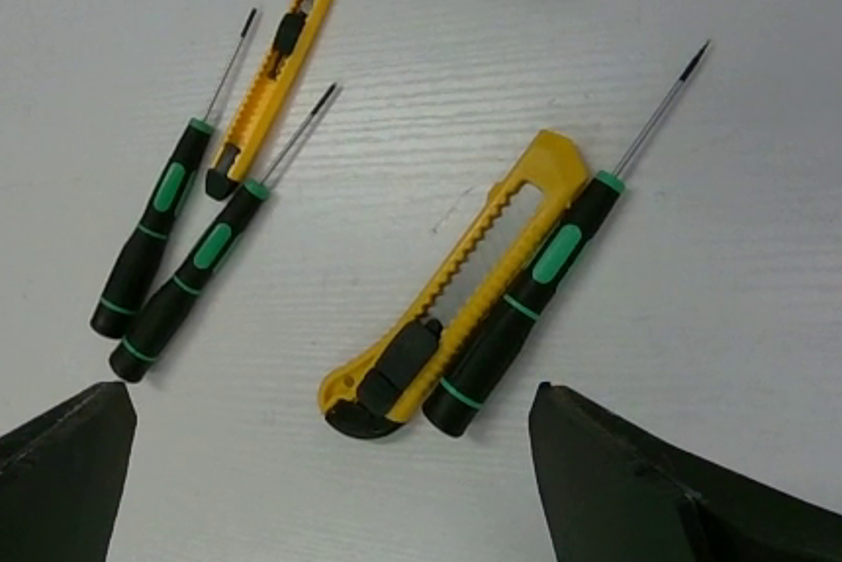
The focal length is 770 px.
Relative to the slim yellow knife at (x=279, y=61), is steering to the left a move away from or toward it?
toward
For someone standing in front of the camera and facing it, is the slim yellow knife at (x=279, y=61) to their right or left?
right
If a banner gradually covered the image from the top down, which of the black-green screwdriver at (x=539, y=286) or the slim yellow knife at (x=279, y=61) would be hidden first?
the slim yellow knife
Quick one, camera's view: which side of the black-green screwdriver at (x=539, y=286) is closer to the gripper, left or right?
left
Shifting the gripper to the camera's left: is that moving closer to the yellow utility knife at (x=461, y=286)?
no
